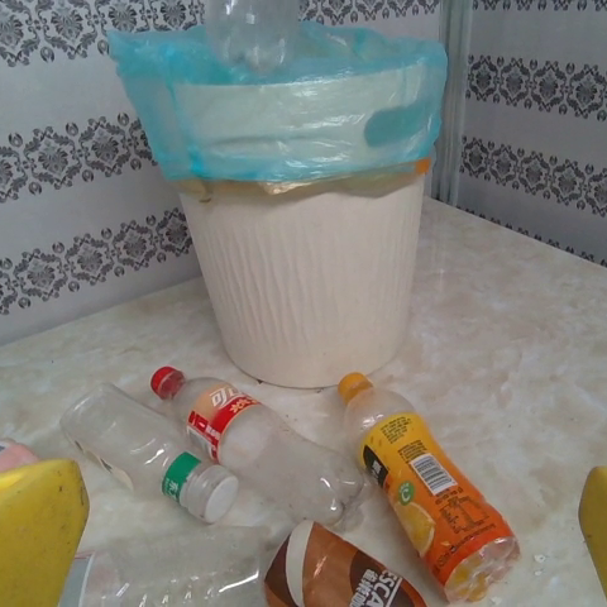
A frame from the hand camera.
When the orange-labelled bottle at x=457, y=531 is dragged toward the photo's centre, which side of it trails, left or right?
Right
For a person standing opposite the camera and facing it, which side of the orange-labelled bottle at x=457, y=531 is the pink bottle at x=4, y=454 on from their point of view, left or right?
Right
